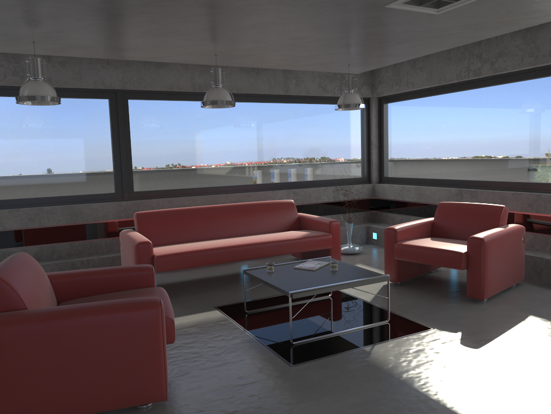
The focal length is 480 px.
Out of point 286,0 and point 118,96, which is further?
point 118,96

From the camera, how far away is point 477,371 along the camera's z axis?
3279mm

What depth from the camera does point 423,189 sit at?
734cm

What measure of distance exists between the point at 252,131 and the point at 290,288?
3.95 metres

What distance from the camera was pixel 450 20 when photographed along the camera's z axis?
4.18m

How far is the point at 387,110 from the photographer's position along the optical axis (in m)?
8.21

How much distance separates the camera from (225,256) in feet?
17.6

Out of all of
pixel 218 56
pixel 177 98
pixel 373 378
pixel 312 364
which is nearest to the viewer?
pixel 373 378

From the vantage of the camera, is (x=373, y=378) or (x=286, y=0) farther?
(x=286, y=0)

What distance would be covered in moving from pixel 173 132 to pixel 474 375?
509 cm

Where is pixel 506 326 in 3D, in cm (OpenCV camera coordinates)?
(198, 102, 409)

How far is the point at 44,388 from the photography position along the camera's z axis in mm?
2704

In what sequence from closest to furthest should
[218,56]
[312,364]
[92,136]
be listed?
[312,364], [218,56], [92,136]

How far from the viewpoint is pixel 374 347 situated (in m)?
3.73

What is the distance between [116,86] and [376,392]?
16.6 feet

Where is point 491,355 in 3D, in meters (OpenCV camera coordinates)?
(1.59, 1.10, 3.53)

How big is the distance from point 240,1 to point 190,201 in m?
3.81

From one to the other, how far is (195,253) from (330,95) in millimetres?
3940

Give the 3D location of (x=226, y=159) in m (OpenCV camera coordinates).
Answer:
(-0.74, -0.72, 7.25)

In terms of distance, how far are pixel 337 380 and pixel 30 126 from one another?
4.98m

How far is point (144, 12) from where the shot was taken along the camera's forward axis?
3668mm

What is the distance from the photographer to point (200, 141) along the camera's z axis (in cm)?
704

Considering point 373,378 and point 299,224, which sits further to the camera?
point 299,224
